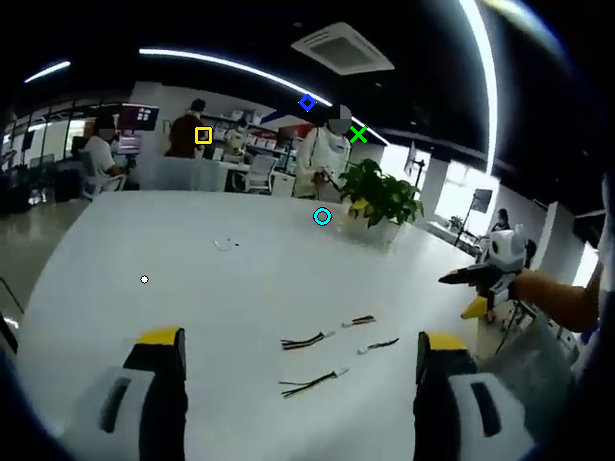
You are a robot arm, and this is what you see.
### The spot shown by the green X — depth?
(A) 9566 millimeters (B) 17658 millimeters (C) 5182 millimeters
C

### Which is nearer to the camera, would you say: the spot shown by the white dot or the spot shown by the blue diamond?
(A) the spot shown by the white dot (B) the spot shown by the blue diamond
A

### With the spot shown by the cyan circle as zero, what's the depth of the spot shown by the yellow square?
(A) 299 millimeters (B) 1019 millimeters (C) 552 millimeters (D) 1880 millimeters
B

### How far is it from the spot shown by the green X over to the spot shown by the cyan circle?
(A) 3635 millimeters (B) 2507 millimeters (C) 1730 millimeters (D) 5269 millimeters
D

